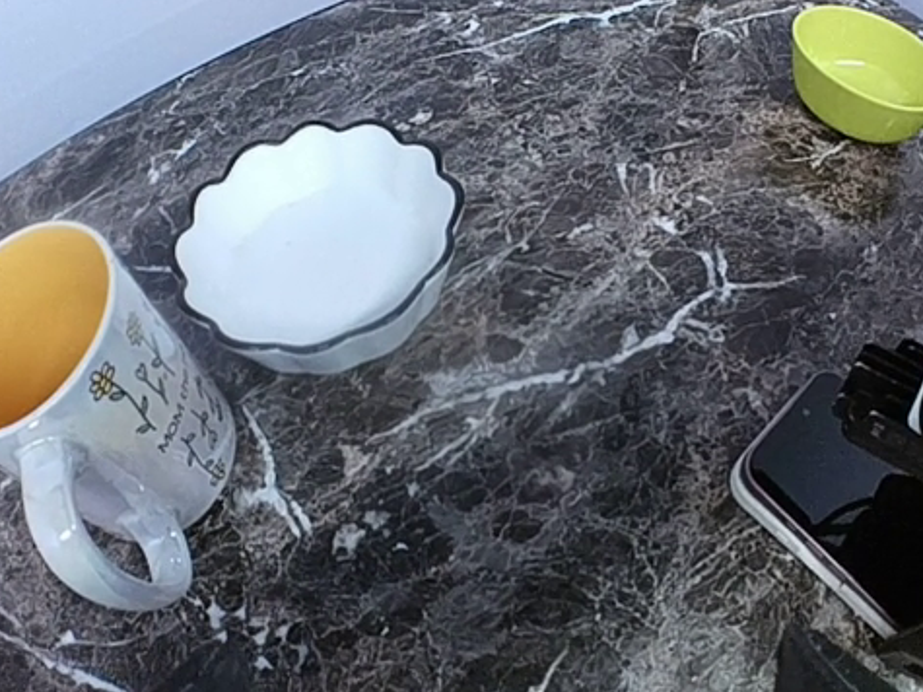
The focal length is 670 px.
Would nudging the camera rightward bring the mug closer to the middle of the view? no
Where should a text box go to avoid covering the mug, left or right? right
